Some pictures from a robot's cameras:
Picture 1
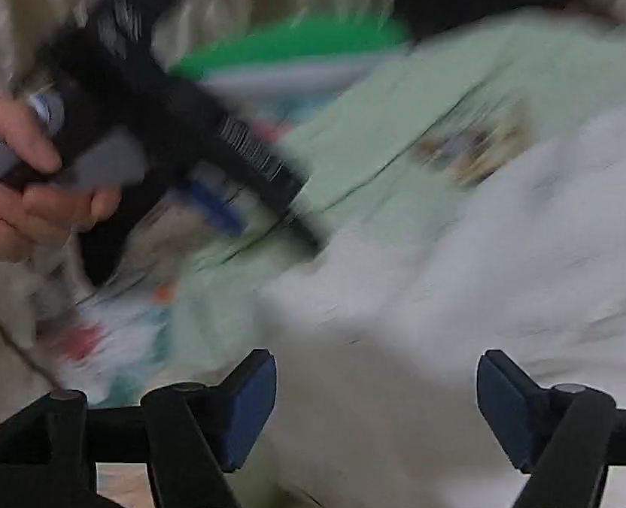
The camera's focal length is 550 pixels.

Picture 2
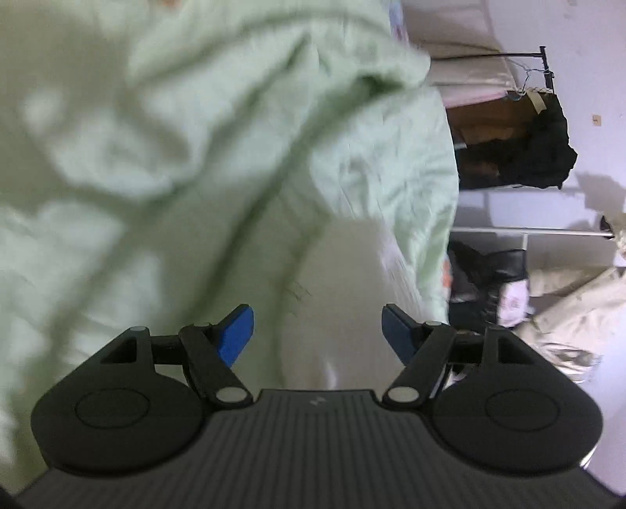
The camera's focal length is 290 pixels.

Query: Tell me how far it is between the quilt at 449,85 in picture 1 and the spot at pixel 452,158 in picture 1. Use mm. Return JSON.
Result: {"result_mm": 114}
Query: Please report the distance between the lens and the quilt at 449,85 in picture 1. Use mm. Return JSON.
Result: {"result_mm": 620}
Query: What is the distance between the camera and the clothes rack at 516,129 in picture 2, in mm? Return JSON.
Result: {"result_mm": 908}
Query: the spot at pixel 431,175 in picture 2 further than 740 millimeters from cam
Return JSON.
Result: {"result": false}
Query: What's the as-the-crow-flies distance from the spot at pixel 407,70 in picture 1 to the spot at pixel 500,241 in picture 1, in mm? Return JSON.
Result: {"result_mm": 324}
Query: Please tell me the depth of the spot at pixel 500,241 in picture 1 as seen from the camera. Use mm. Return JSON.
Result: {"result_mm": 399}
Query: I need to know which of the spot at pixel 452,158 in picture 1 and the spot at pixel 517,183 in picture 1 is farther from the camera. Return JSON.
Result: {"result": "spot at pixel 452,158 in picture 1"}
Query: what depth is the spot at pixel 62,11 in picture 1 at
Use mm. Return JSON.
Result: {"result_mm": 984}
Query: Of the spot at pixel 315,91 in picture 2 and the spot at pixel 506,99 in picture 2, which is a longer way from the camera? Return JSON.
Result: {"result": "spot at pixel 506,99 in picture 2"}
